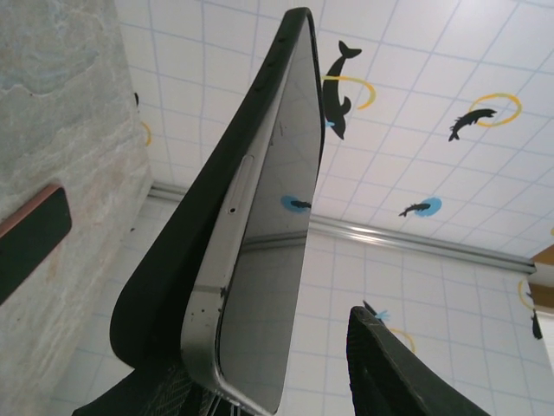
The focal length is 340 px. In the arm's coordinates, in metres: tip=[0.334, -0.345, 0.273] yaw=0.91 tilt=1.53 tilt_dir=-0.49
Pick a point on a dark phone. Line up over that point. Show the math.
Dark phone: at (31, 233)
Going straight down, the gripper lands at: (251, 321)
Offset right in the picture ≈ -0.128 m
Offset up in the picture ≈ -0.257 m (measured in the arm's xy plane; from this camera angle, the point appears above the landing spot)
Picture right, in the arm's axes = (cos(yaw), sin(yaw)) = (cos(0.91), sin(0.91)) = (0.614, 0.790)
Picture up, in the arm's axes = (-sin(yaw), cos(yaw)) = (-0.790, 0.614)
Move = offset right · picture right + offset up · picture up = -0.128 · (0.614, 0.790) + (-0.257) · (-0.790, 0.614) = (0.124, -0.259) m
New position = tip + move = (0.334, -0.345) + (0.124, -0.259) = (0.458, -0.604) m
Length of the move = √(0.124² + (-0.259)²) = 0.287 m
Lined up to begin with (within 0.02 m)? 0.287 ≥ 0.02, so no
